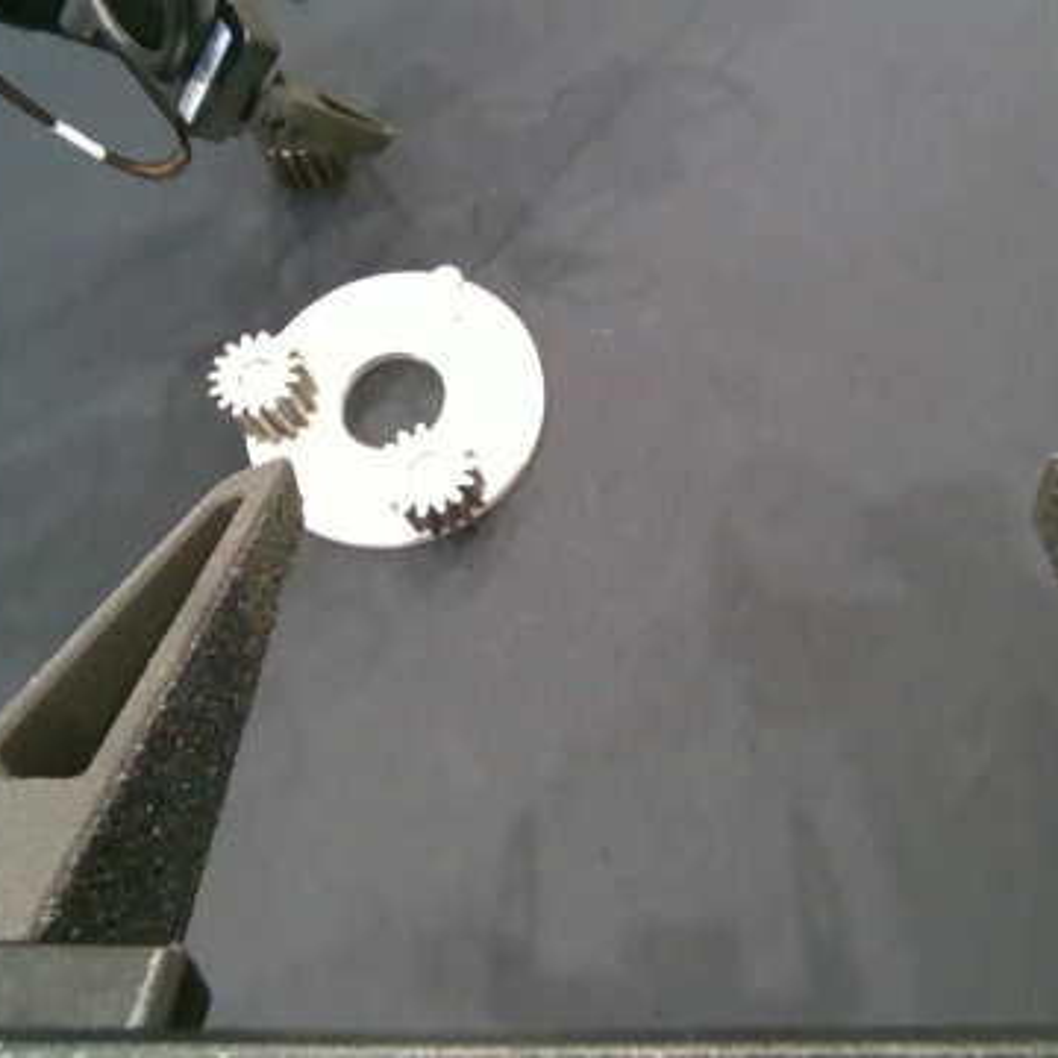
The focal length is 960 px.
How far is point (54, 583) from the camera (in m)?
0.430
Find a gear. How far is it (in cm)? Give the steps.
Location: (263, 386)
Opposite edges: (226, 346), (305, 425)
Span in pixels = √((305 - 226)² + (425 - 346)²) = 112 px
Actual span ≈ 5.0 cm
Depth = focal length × actual span / span in pixels = 960 × 5.0 / 112 = 42.9 cm
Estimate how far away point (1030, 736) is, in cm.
36.4
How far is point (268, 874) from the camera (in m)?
0.374
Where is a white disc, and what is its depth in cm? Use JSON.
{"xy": [427, 318], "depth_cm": 44.5}
